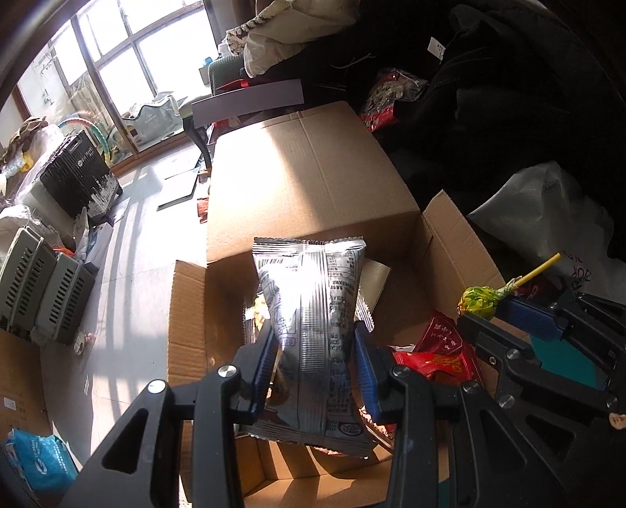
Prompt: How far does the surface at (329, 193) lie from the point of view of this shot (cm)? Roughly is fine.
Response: 25 cm

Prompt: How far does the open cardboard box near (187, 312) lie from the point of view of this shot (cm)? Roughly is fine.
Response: 19 cm

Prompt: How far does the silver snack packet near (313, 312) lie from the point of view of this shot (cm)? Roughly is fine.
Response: 10 cm

